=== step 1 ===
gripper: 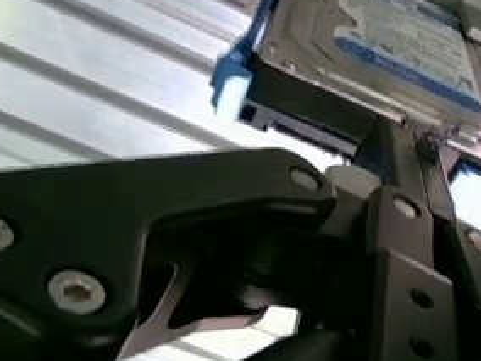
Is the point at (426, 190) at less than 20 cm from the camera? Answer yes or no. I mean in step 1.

yes

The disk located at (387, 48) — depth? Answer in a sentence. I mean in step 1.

The depth is 23.5 cm.

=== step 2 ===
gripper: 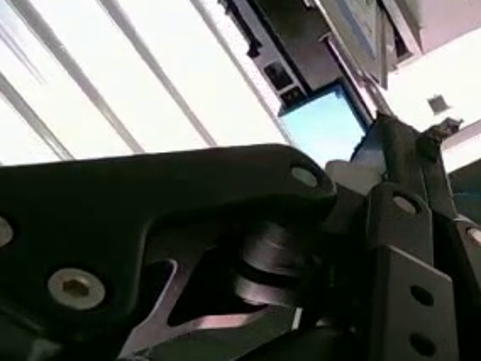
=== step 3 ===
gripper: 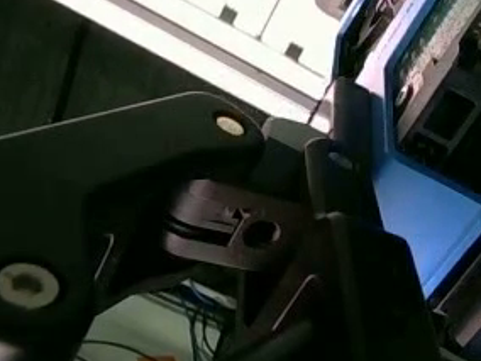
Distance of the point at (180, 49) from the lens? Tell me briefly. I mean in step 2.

35.6 cm, roughly.

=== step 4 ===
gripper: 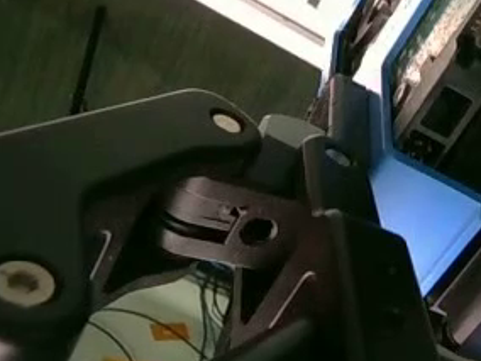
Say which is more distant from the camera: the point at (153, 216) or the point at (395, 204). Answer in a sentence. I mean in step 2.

The farther one is the point at (395, 204).

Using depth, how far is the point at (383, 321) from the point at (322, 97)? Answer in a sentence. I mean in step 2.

My estimate is 11.4 cm.

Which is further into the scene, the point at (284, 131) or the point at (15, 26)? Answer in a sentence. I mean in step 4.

The point at (15, 26) is more distant.

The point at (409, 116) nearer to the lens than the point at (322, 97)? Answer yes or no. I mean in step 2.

no

